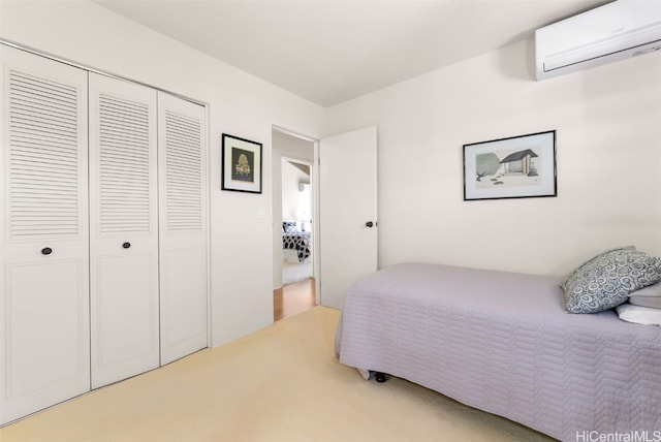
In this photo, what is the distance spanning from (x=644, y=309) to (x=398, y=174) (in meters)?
2.00

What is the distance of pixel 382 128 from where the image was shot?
2.95 metres

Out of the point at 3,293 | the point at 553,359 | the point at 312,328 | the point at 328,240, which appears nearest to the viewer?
the point at 553,359

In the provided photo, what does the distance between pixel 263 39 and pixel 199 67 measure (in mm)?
583

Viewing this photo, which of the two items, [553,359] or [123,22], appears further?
[123,22]

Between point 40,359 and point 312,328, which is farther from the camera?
point 312,328

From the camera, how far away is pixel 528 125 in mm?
2127

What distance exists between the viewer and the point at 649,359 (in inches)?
39.9

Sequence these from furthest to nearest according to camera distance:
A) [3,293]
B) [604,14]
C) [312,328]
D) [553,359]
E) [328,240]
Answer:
[328,240], [312,328], [604,14], [3,293], [553,359]

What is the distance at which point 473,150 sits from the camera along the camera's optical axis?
2367 mm

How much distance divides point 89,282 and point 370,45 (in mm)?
2586

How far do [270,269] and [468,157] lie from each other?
214 cm

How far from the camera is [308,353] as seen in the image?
215 cm

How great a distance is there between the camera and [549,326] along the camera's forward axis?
1.19 metres

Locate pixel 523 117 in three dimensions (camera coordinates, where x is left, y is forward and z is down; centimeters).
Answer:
(-152, 215, -82)

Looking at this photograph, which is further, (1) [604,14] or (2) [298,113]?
(2) [298,113]

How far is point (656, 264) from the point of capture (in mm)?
1185

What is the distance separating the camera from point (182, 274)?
214cm

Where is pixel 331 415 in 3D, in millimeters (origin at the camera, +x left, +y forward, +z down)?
(-3, 1478, 1054)

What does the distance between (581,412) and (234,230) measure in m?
2.42

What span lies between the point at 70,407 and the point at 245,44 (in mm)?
2651

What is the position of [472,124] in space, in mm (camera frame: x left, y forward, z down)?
(-1238, 2381, -842)

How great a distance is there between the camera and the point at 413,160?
2.73 metres
